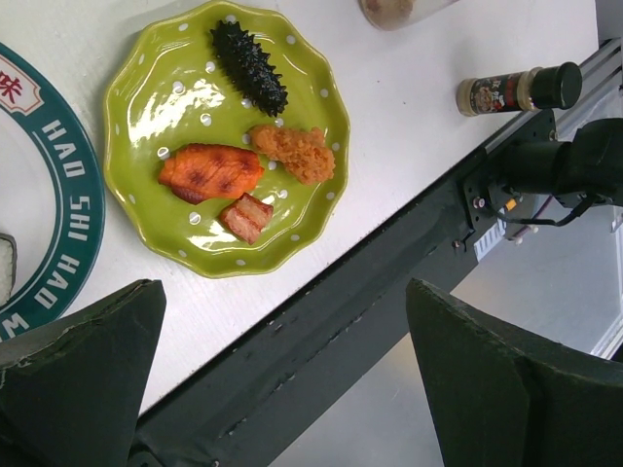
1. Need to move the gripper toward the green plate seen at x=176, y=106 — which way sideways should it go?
left
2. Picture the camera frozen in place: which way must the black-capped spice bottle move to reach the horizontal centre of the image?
left
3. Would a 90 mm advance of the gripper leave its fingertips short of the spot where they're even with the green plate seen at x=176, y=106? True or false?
true
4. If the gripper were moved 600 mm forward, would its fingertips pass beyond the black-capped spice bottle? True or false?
true
